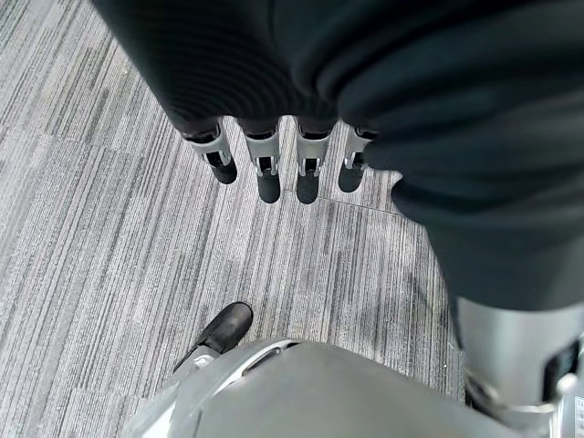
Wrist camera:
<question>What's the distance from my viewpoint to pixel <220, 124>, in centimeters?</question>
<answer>Approximately 10.5 centimeters</answer>
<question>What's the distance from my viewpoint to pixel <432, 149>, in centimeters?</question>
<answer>Approximately 5.6 centimeters</answer>
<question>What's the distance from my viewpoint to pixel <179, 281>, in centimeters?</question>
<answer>Approximately 50.8 centimeters</answer>
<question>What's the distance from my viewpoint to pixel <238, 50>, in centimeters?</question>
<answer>Approximately 6.1 centimeters</answer>
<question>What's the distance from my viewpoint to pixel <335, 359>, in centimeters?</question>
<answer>Approximately 16.5 centimeters</answer>
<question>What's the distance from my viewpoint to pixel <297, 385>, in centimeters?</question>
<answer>Approximately 14.3 centimeters</answer>
